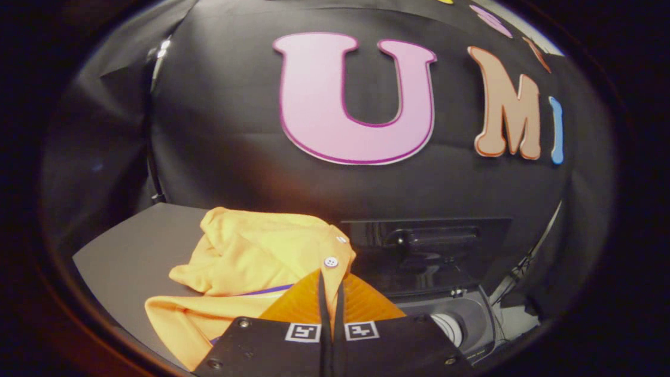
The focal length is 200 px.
Operator: Looking from the camera, how much further away is the spot at (498, 209) than the spot at (419, 110), in centimetres? Say it as you would aloud.
Robot: Seven centimetres.
Operator: What's the distance to the spot at (465, 164) from the camera position, in centimetres? Say it as you would aloud.
Robot: Thirty-two centimetres.
Operator: Of the spot at (256, 100) and the spot at (422, 301), is the latter farther from the camera? (Y/N)
Robot: Y.
